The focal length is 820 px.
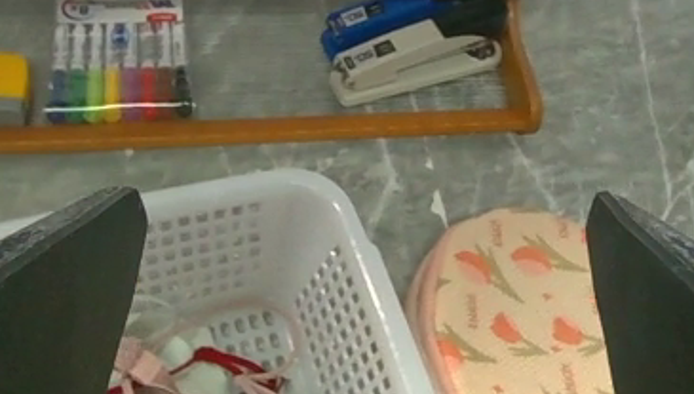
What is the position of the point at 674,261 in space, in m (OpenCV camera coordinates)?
(0.042, 0.008, 0.104)

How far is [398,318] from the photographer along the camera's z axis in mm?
463

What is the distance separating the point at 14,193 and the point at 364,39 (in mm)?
276

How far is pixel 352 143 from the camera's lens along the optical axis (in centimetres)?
64.4

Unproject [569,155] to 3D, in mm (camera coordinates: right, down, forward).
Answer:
(185, -35, 670)

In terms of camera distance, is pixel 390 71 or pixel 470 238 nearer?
pixel 470 238

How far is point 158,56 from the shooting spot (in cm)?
62.1

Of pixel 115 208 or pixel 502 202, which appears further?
pixel 502 202

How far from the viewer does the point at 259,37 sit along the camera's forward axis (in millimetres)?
680

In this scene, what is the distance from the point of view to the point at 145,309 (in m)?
0.523

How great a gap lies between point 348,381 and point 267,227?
0.343ft

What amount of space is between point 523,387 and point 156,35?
0.369m

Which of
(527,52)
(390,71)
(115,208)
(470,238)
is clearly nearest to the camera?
(115,208)

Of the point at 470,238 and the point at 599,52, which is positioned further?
the point at 599,52

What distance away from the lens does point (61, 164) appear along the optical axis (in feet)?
1.960

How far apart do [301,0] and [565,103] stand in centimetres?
24.7

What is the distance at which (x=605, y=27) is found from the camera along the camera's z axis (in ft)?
2.470

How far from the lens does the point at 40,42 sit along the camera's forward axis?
0.629 m

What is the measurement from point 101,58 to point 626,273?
54.8cm

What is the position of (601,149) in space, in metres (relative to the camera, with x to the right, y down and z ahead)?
(0.215, -0.040, 0.679)

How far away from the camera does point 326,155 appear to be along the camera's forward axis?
63.5 cm

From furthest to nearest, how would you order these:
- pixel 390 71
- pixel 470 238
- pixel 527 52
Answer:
pixel 527 52 → pixel 390 71 → pixel 470 238

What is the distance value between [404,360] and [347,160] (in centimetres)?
21.9
